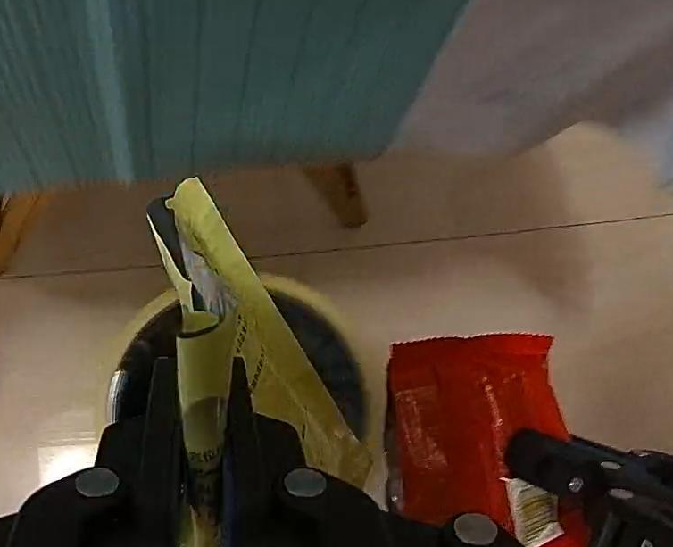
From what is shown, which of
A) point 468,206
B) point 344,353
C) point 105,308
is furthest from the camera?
point 468,206

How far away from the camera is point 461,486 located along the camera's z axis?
169 millimetres

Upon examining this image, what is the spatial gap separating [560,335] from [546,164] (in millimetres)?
303

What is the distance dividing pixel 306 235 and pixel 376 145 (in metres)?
0.530

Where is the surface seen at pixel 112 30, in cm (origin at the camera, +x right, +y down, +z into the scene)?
(-6.0, -6.9, 13.5)

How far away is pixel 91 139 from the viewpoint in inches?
7.11

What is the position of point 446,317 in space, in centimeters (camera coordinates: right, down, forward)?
(16.1, 6.3, 78.4)

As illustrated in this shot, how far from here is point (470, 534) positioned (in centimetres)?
7.4

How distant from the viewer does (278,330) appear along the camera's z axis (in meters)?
0.141

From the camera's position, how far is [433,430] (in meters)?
0.179

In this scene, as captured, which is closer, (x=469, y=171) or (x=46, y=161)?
(x=46, y=161)

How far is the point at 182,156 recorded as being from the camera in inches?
8.19

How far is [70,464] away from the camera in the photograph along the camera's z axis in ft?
1.922

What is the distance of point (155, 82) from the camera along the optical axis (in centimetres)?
16.1

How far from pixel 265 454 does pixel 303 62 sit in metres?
0.127

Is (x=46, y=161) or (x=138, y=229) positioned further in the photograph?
(x=138, y=229)

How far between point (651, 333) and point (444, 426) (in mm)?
912
